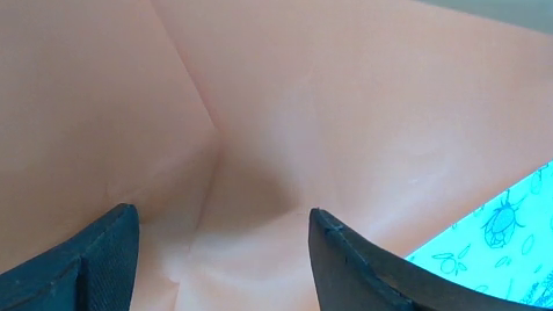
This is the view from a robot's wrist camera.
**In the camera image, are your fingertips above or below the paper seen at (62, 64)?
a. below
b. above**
a

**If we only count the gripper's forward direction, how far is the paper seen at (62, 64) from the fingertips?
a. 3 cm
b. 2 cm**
a

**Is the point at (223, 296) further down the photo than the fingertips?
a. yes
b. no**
a

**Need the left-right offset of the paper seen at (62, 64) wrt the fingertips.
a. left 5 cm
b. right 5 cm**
a

